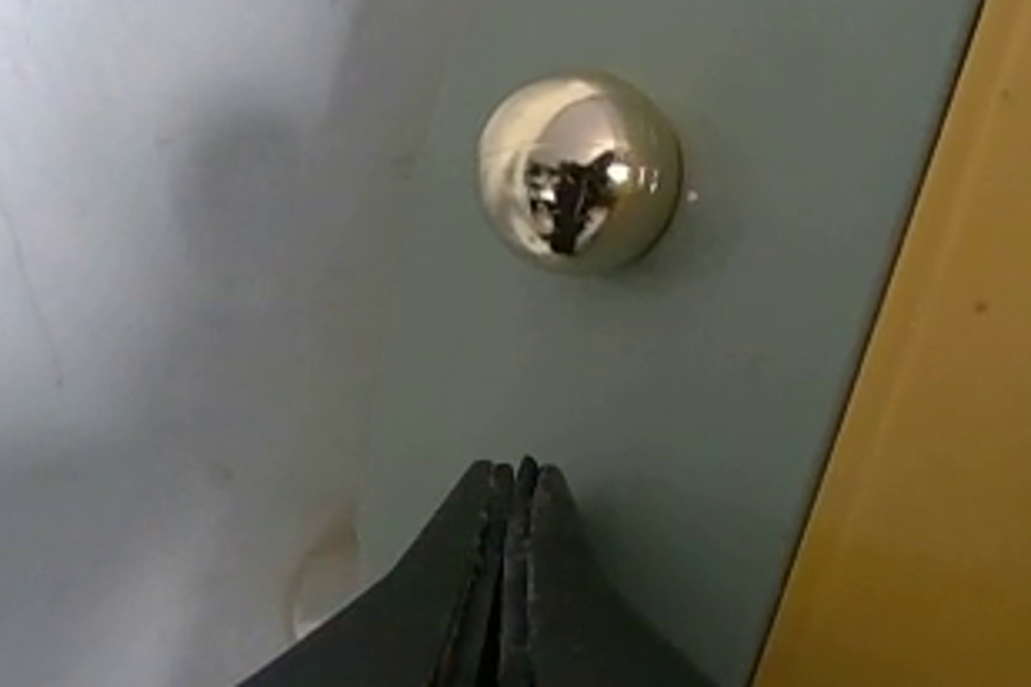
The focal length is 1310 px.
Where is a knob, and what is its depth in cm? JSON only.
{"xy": [578, 158], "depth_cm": 13.6}
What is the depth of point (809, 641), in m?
0.124
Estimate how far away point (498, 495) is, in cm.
13.1
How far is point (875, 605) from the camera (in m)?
0.120
